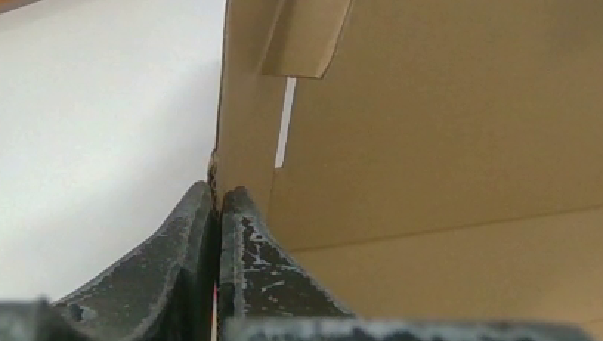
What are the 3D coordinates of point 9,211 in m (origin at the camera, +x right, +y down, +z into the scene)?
(-0.145, 0.021, 0.306)

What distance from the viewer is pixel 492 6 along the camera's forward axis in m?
0.23

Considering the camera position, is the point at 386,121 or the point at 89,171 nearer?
the point at 386,121

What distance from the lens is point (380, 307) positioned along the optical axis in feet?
1.04

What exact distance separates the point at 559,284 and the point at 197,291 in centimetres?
29.2

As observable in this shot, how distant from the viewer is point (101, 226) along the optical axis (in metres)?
0.31

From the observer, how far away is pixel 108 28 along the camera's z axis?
0.39 meters

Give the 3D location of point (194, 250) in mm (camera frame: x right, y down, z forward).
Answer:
(-17, 13, 103)

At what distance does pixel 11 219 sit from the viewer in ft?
1.00

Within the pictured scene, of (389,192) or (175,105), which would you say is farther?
(175,105)

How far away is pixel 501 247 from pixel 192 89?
192mm

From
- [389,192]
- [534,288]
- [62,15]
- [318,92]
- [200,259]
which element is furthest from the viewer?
[62,15]

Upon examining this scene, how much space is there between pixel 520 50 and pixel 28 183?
0.24 m

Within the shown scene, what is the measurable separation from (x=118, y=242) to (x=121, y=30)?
148 millimetres

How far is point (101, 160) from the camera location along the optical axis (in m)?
0.33

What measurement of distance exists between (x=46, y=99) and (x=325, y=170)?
6.81 inches

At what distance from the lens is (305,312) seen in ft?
0.26

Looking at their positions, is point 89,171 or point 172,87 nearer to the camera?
point 89,171

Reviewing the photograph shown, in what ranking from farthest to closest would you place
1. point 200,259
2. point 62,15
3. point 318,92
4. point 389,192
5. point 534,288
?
point 62,15, point 534,288, point 389,192, point 318,92, point 200,259

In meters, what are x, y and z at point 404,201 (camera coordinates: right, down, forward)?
(0.048, 0.014, 0.310)

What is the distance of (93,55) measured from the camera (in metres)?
0.37

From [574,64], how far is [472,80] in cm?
4.5

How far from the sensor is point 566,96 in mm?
284
